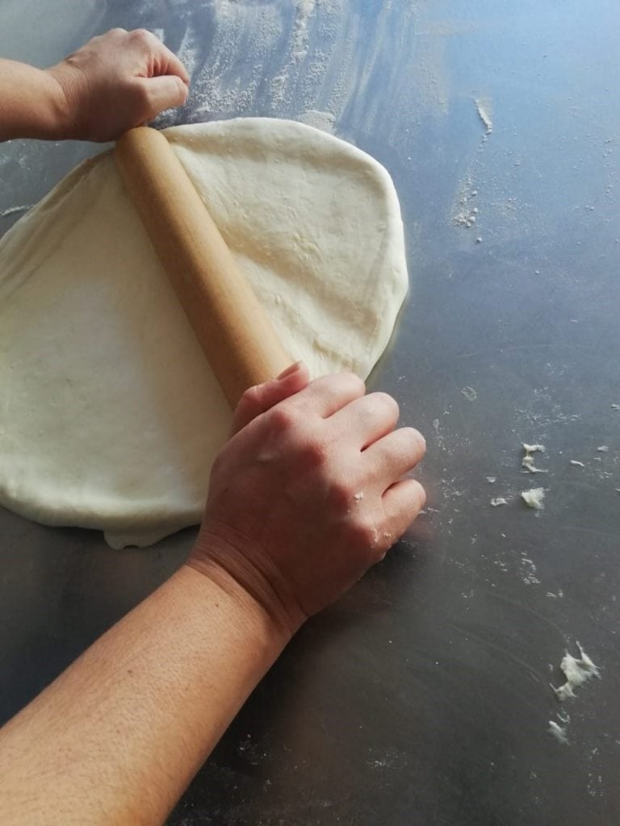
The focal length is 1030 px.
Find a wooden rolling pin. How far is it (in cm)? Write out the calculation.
Position in the image: (198, 265)
Edge pixels: (131, 129), (258, 381)
Size in the image = sqrt((258 - 131)**2 + (381 - 129)**2) = 282 px
Physical size ~ 24.0 cm
Distance = focal length * physical size / size in the image = 1030 * 24.0 / 282 = 87.7 cm
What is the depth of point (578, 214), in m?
0.940
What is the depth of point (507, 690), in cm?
74.0
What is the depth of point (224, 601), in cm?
70.3
